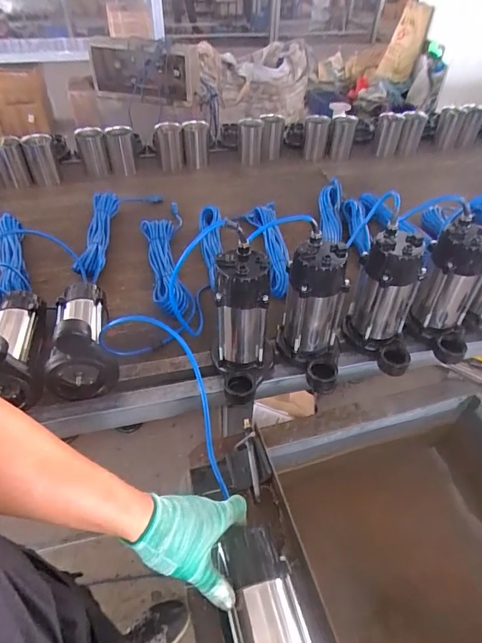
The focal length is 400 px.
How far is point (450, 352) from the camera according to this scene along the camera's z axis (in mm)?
772

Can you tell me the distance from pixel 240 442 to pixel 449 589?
1.457 feet

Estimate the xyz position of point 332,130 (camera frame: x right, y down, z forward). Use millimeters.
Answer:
(308, -647, 1361)

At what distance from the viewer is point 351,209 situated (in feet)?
3.73

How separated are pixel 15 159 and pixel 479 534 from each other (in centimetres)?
143.4

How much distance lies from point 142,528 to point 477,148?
5.740 feet

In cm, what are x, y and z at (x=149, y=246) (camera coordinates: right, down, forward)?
(-22.8, -18.8, 100.6)

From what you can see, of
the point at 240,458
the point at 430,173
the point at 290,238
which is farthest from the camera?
the point at 430,173

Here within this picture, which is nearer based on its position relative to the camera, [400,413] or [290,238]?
[400,413]

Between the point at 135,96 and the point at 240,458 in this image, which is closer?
the point at 240,458

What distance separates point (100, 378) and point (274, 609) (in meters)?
0.48

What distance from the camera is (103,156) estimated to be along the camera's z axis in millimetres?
1295

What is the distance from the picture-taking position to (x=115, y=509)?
0.40 metres

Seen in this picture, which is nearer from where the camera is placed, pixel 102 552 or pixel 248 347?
pixel 248 347

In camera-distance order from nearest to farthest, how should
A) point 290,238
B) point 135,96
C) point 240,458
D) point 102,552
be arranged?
point 240,458, point 290,238, point 102,552, point 135,96

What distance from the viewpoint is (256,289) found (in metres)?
0.63

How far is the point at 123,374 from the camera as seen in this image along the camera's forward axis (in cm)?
77.3

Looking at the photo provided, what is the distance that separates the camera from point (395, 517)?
2.428 feet

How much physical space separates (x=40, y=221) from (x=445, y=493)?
1.26 m

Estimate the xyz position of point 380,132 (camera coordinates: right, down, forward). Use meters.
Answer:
(0.520, -0.704, 1.495)

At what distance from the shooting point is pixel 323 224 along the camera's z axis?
112.1 centimetres

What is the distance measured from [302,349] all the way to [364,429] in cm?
17.8

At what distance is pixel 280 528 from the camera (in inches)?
22.43
